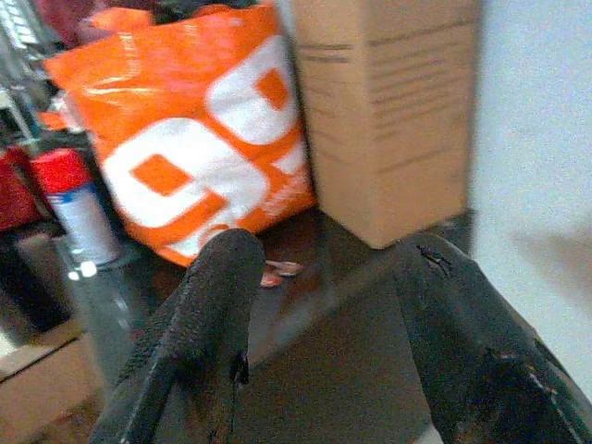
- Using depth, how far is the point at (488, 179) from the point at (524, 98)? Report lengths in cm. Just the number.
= 13.1
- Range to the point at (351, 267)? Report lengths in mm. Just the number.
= 532
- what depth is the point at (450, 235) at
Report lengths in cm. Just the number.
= 59.1
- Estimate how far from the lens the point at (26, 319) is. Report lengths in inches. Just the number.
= 40.7
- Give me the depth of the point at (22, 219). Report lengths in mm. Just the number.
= 1019
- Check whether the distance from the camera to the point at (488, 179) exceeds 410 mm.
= Yes.
